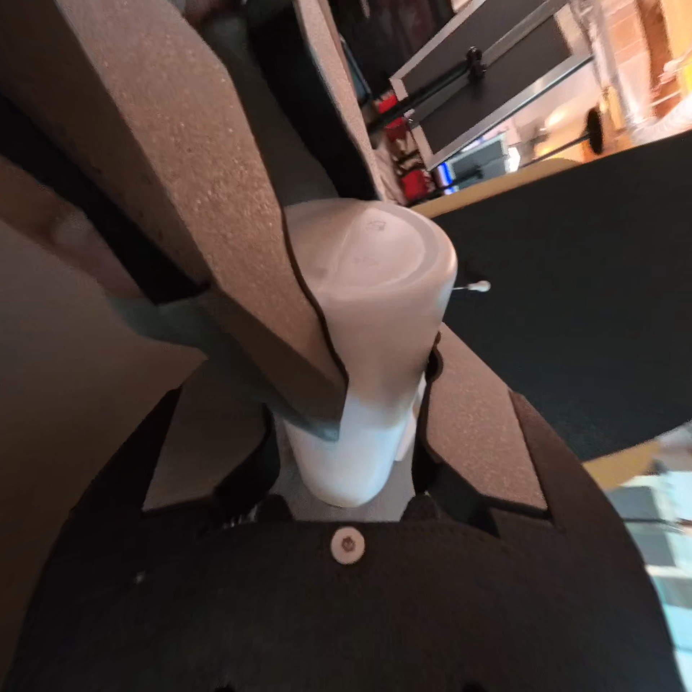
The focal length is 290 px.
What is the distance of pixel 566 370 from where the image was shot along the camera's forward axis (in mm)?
291

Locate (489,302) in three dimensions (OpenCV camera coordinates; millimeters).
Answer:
(138, -42, 280)

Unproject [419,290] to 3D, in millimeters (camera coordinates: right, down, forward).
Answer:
(19, -15, 76)

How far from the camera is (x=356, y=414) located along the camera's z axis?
100mm

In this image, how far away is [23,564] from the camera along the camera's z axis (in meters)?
0.113

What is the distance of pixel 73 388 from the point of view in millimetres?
137

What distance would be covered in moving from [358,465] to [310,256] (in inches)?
3.36

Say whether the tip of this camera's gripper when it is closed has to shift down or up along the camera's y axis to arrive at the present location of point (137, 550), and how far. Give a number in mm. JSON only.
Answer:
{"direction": "down", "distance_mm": 51}

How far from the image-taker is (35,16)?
1.13 inches

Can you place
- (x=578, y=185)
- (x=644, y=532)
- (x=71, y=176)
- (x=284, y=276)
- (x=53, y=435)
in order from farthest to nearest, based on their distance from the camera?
(x=644, y=532)
(x=578, y=185)
(x=53, y=435)
(x=284, y=276)
(x=71, y=176)

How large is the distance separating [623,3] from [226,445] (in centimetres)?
629.9

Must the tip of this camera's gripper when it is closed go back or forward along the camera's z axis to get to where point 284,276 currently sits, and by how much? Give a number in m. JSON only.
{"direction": "back", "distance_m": 0.093}

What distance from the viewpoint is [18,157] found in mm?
32

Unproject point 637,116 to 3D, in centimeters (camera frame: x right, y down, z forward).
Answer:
(360.5, -283.0, 358.8)

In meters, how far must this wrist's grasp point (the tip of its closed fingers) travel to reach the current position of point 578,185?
0.283

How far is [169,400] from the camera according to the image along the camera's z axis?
3.33 inches

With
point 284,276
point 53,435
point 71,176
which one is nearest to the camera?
point 71,176

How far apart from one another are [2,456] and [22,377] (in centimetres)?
3.2

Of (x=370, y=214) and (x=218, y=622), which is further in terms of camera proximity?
(x=370, y=214)

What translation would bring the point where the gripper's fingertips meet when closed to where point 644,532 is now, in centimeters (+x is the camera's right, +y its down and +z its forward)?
(66.6, 43.0, 49.3)

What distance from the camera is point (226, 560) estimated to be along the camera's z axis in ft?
0.156

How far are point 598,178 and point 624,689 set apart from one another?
14.58 inches

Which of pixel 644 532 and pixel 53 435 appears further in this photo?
pixel 644 532

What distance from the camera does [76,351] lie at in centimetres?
14.1

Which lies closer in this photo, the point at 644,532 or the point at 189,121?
the point at 189,121

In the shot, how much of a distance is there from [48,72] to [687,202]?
470 mm
